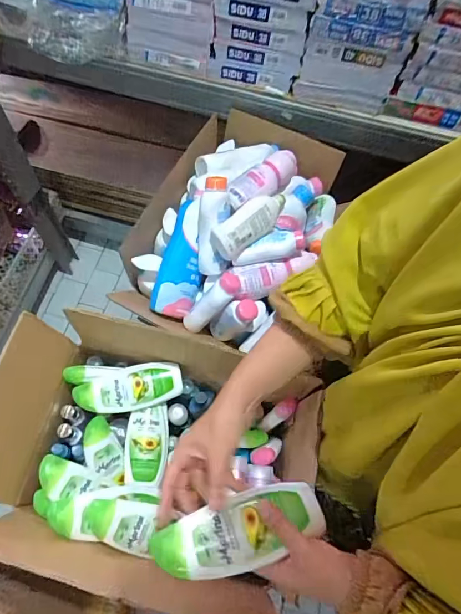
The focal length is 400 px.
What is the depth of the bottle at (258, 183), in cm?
69.1
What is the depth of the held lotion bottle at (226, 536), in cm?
40.4
